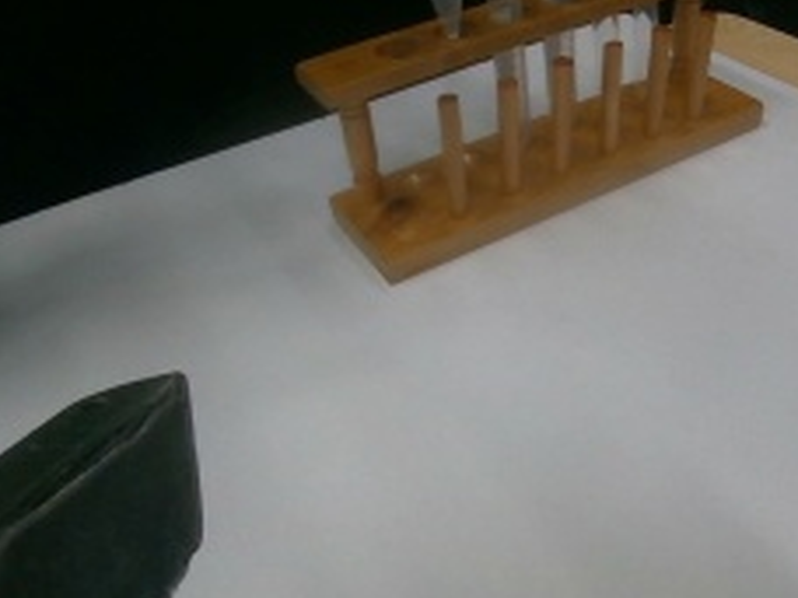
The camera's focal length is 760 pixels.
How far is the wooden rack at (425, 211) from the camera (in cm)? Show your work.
Real size ≈ 19.9 cm
Edge pixels: (353, 170), (709, 52)
Size in pixels = sqrt((709 - 353)^2 + (170 - 52)^2) = 375 px
Distance = focal length * real size / size in pixels = 760 * 19.9 / 375 = 40.3 cm
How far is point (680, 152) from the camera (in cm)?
41.0
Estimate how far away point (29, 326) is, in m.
0.352
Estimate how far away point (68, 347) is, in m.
0.339
